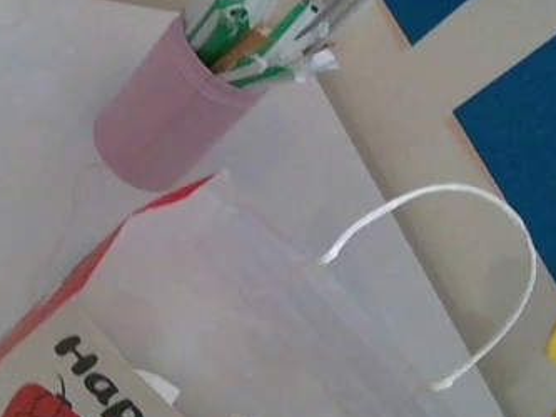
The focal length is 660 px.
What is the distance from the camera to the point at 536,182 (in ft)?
2.76

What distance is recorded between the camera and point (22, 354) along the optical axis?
0.768 feet

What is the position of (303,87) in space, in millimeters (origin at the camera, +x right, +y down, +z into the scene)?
(34, -172, 941)

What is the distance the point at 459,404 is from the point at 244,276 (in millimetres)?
555

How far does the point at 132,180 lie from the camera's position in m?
0.62

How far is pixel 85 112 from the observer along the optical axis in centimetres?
63.2

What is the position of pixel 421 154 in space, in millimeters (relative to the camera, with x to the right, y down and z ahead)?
(196, -75, 937)

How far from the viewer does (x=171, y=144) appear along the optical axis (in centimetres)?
58.5

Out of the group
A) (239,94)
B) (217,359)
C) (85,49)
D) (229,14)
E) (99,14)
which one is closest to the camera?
(217,359)

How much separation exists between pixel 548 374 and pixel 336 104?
473 millimetres

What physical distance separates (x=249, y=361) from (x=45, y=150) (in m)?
0.32

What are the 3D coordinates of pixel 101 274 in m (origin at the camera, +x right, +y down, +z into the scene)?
(-0.061, 0.023, 0.223)

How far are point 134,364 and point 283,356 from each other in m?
0.10

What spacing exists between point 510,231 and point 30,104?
0.60m

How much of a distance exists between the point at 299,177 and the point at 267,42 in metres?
0.34

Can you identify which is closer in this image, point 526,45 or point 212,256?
point 212,256

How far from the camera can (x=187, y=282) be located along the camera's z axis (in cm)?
33.7

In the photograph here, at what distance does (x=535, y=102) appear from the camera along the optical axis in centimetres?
83.8

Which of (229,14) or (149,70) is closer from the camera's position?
(229,14)

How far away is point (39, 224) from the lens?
1.741 ft

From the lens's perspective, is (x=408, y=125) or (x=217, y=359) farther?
(x=408, y=125)

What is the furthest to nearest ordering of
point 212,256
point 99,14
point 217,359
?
1. point 99,14
2. point 217,359
3. point 212,256

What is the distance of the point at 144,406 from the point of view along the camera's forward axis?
0.22m
